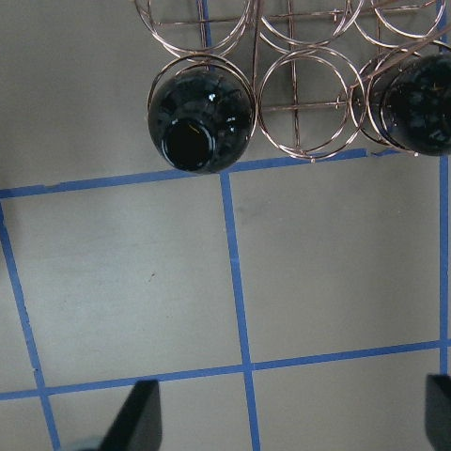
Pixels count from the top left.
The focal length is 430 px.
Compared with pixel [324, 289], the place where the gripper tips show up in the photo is lower.
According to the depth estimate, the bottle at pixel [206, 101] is 270 millimetres from the camera.
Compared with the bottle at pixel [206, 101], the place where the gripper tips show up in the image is lower.
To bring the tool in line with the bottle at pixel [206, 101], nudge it left.
